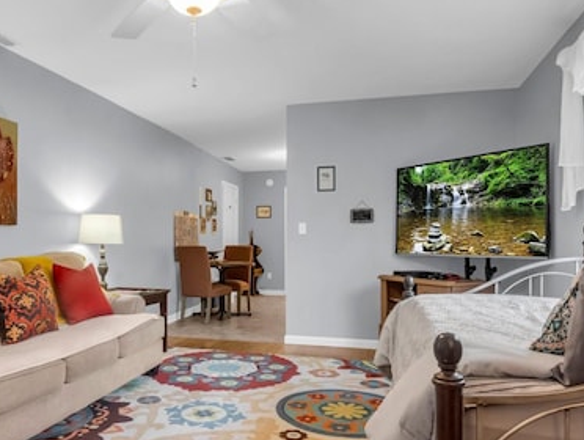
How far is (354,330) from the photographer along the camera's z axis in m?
4.85

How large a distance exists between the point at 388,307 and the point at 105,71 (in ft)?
10.7

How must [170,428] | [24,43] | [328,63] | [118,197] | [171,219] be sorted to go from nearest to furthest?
[170,428], [24,43], [328,63], [118,197], [171,219]

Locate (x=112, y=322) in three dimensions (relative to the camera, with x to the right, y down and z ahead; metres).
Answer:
(-1.24, 0.71, 3.07)

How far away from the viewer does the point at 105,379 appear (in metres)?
2.73

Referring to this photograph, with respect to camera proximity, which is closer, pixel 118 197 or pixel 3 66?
pixel 3 66

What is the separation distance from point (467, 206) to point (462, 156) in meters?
0.80

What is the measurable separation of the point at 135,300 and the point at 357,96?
2940 mm

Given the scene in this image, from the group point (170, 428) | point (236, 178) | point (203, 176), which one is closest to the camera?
point (170, 428)

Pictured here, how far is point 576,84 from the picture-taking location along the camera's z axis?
2937mm

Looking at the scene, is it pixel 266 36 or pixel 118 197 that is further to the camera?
pixel 118 197

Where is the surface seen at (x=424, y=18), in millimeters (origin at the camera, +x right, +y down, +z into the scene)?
(823, -1279, 3191)

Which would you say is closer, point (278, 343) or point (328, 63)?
point (328, 63)

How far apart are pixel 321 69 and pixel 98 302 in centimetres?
260

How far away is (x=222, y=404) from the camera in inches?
115

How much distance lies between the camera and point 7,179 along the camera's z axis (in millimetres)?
3264

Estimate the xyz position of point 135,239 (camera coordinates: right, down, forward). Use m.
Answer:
(-1.78, 0.23, 5.13)

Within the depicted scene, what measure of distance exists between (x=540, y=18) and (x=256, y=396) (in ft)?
10.1

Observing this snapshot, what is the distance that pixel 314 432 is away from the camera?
255 centimetres

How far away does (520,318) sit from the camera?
219 centimetres

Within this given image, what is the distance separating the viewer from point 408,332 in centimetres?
222

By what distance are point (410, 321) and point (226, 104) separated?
3339 mm

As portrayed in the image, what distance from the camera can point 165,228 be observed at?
5878mm
